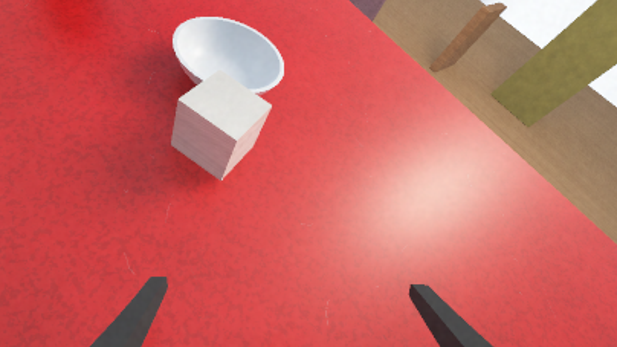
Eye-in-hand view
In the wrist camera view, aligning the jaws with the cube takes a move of 33mm left and 54mm up.
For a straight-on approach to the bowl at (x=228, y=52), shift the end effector 39mm left and 99mm up.
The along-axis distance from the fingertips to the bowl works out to 169mm.
